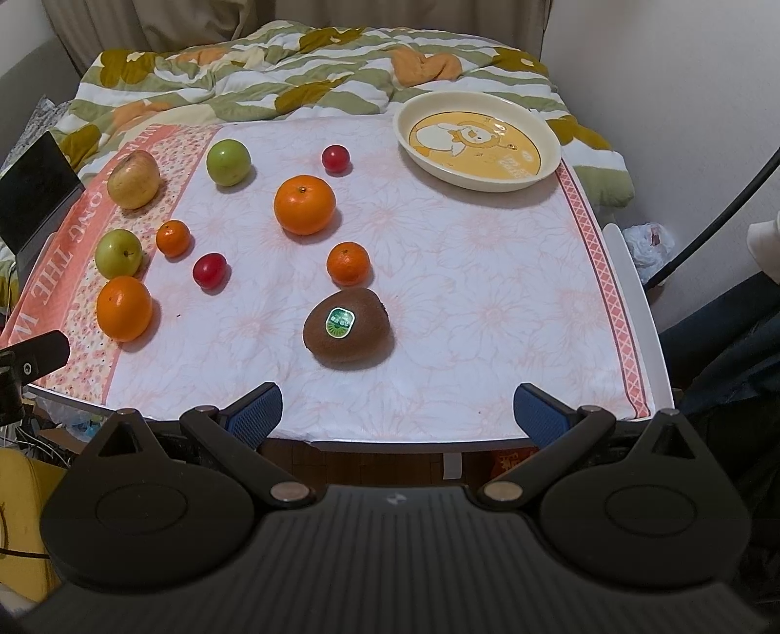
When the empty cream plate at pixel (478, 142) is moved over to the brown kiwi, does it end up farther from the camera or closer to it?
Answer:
Closer
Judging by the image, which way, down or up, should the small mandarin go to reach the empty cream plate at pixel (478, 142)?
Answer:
Up
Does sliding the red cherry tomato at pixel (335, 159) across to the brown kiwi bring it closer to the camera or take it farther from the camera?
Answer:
Closer
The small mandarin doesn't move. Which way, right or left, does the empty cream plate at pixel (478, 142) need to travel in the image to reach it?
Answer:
Left
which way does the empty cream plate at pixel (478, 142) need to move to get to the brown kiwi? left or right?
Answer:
Left
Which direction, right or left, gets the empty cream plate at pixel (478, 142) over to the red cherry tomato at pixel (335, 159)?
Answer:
Left
